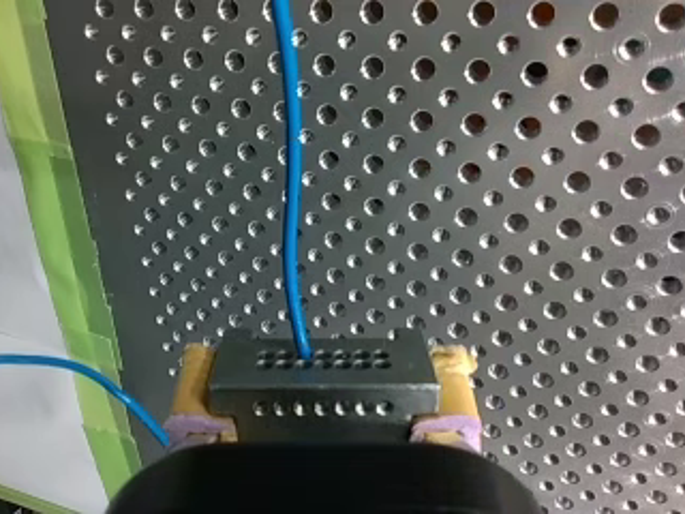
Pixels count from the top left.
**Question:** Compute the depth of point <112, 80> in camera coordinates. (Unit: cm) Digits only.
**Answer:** 29.7

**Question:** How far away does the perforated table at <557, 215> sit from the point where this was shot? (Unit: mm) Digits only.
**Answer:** 261

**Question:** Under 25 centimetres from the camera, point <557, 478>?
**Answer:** No.

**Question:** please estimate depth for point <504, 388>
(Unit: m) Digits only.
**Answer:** 0.314

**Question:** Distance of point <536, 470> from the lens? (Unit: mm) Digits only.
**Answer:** 336

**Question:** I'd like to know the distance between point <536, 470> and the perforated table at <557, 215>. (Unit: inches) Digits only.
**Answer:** 5.8

